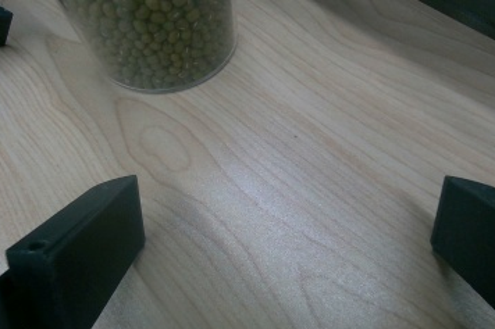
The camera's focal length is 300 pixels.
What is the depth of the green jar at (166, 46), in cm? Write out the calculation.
Real span: about 5.2 cm
Endpoints: (91, 46), (234, 46)
Span in the image = 234 - 91 = 143 px
Distance = focal length * real span / span in the image = 300 * 5.2 / 143 = 10.9 cm
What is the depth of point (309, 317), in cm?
8.1
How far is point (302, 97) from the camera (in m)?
0.116
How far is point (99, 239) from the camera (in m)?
0.062
